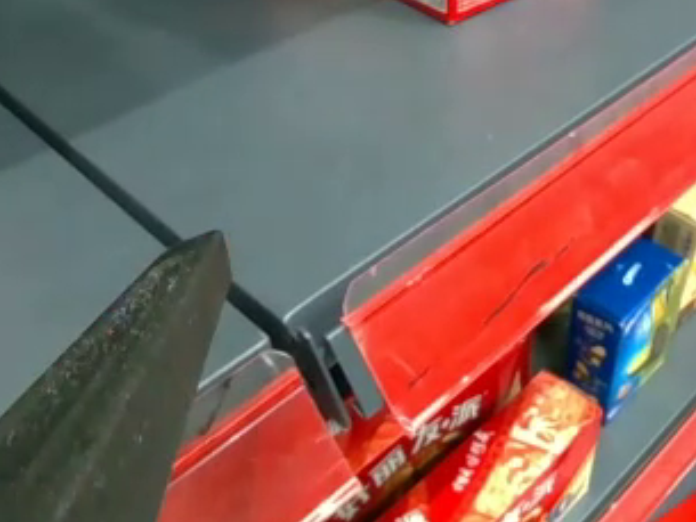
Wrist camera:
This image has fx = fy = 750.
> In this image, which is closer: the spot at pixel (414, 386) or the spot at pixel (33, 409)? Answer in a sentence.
The nearer one is the spot at pixel (33, 409).
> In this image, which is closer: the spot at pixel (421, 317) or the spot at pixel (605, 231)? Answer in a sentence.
The nearer one is the spot at pixel (421, 317).
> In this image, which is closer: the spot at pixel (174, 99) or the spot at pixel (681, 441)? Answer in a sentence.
The nearer one is the spot at pixel (174, 99).
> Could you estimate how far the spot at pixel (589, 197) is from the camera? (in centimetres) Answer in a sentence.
I'd say 23.5 cm.
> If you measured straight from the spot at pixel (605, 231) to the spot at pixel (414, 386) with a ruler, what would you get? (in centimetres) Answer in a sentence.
It comes to 8.5 cm.
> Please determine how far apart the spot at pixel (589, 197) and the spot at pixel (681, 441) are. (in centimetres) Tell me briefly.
Around 47.2 cm, point to point.
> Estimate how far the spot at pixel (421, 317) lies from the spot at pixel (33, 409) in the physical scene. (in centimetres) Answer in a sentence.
It's about 12.7 cm.
